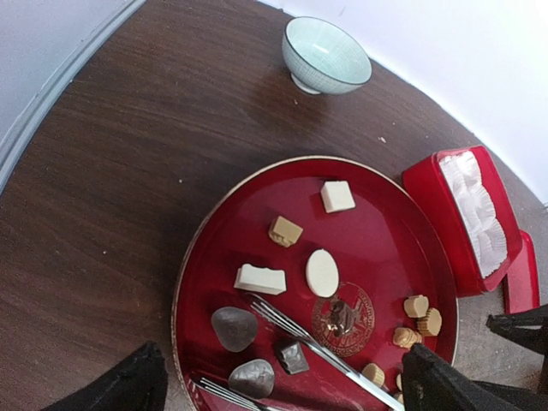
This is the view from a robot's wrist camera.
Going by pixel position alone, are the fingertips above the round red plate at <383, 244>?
No
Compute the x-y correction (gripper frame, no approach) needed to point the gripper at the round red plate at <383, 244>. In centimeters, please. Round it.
10 centimeters to the right, then 6 centimeters down
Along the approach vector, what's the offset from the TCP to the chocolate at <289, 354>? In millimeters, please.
Roughly 71 millimeters
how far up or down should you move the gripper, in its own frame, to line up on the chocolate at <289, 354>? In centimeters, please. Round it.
9 centimeters down
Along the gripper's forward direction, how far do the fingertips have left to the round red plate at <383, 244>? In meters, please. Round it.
Roughly 0.19 meters
